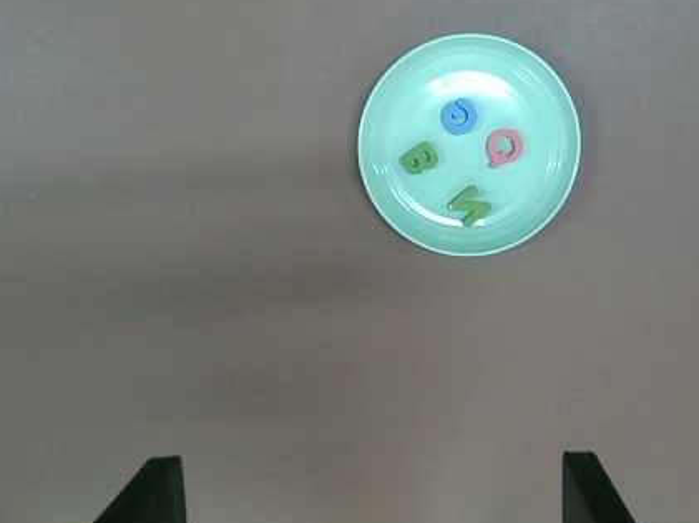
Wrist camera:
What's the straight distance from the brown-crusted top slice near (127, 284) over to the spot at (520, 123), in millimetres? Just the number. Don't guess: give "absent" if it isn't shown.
absent
